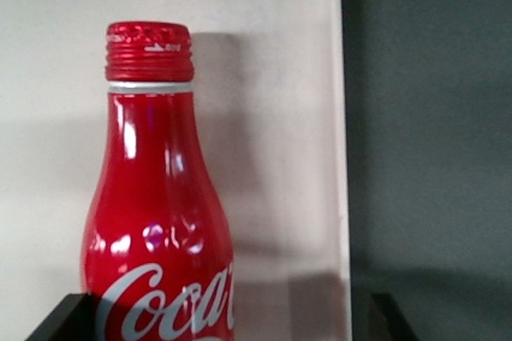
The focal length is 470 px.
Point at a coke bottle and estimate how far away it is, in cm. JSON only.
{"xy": [158, 253], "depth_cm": 13.4}
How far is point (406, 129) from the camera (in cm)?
16.5
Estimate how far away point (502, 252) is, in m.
0.163
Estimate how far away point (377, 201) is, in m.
0.171
